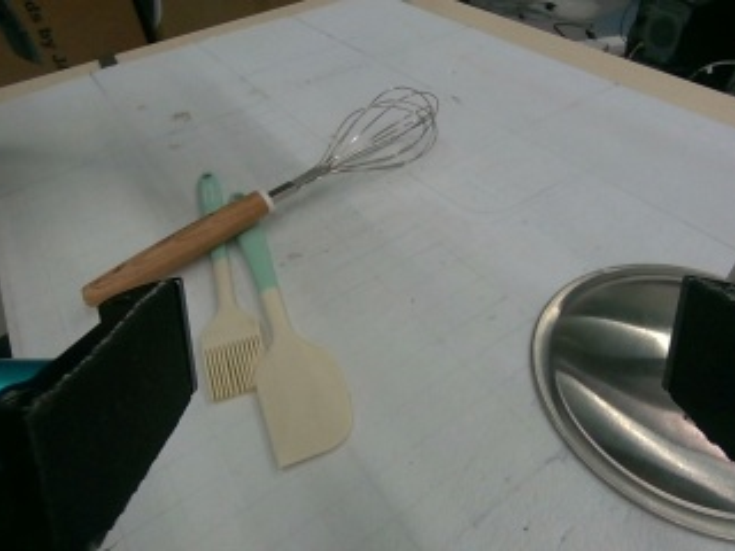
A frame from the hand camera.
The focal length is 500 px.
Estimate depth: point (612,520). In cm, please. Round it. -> 19
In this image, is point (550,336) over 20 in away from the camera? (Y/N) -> N
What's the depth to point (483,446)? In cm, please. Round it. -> 22
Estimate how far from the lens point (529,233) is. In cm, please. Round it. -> 31
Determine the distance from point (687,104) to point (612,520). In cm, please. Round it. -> 37
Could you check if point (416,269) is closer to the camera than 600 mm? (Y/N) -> Y
